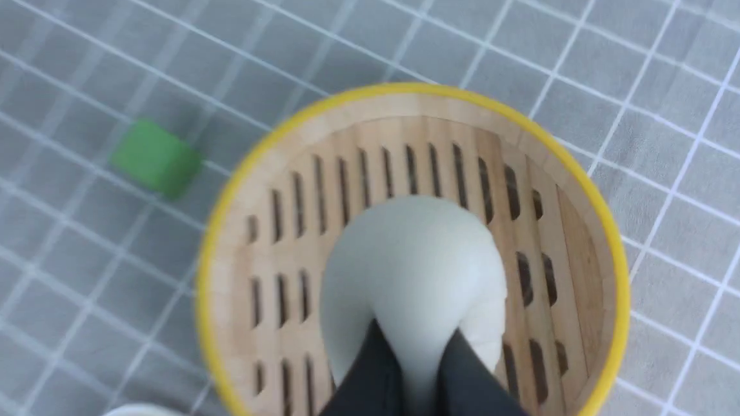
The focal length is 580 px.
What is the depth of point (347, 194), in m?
0.348
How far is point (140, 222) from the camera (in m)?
0.390
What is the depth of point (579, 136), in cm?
37.1
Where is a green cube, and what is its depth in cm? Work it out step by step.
Pixel: (153, 156)
Edge pixels: (141, 184), (172, 135)
Size in the image = sqrt((172 - 141)^2 + (184 - 135)^2) = 58 px
True size ≈ 3.6 cm
Depth = focal length * true size / size in the image = 580 * 3.6 / 58 = 36.0 cm
